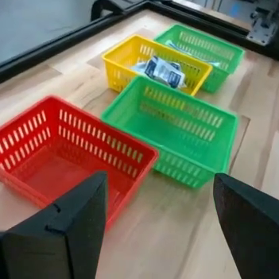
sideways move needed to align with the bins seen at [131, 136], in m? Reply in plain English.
About 0.021 m left, I think.
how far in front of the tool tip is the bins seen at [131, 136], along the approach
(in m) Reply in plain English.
I'd say 0.184 m.
